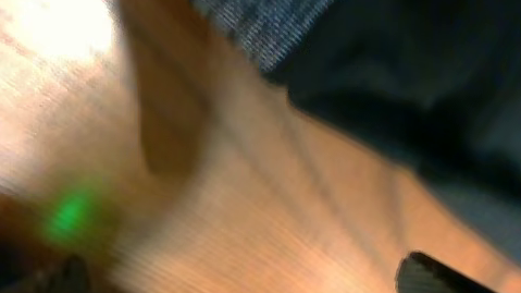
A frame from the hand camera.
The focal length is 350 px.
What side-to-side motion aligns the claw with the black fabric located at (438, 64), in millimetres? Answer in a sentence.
Taken left-right from the claw, the black fabric located at (438, 64) is located 57 mm to the right.
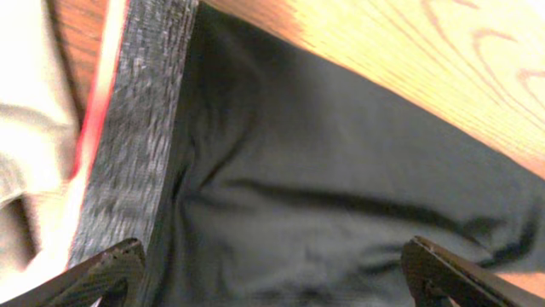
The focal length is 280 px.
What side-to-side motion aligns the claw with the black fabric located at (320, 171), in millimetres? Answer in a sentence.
Taken left-right from the claw, the black fabric located at (320, 171) is located 38 mm to the right.
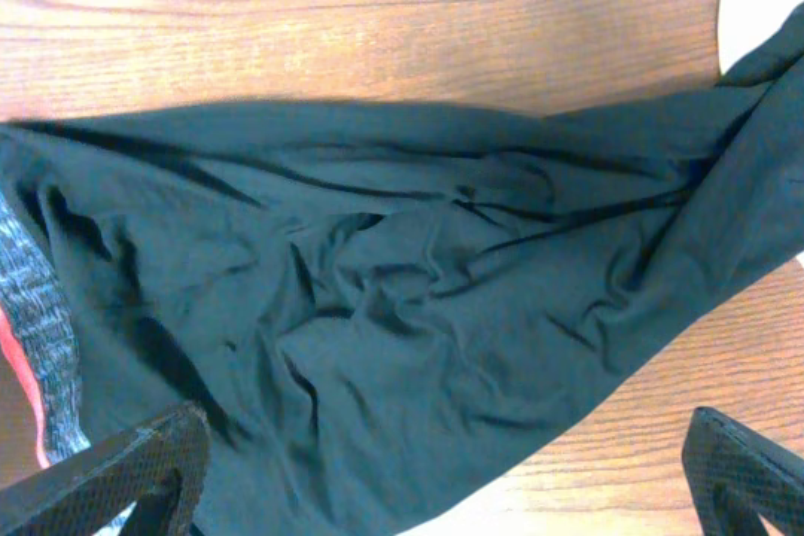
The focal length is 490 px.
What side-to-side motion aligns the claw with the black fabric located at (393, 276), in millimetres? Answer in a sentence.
Taken left-right from the claw, the black fabric located at (393, 276) is located 37 mm to the left.
